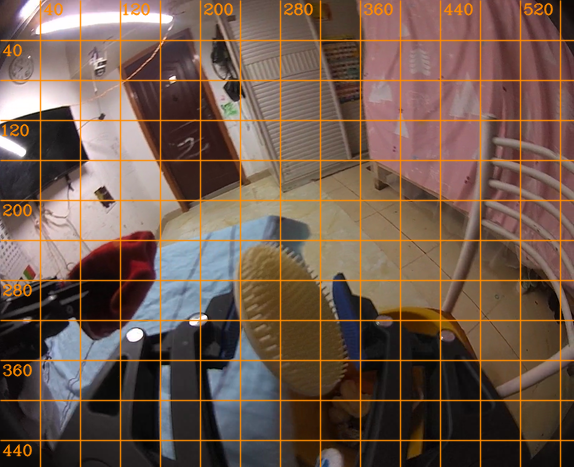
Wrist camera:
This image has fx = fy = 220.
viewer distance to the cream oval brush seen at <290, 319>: 8.4 cm
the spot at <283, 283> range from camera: 9.5 cm
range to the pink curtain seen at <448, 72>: 66.2 cm
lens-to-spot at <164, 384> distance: 13.9 cm
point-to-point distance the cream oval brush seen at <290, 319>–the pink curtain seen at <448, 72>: 123.9 cm
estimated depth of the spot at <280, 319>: 8.1 cm
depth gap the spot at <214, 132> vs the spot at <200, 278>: 198.8 cm
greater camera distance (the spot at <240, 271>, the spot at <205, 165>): the spot at <205, 165>
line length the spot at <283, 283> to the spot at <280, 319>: 1.8 cm
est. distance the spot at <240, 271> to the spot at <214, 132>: 254.8 cm
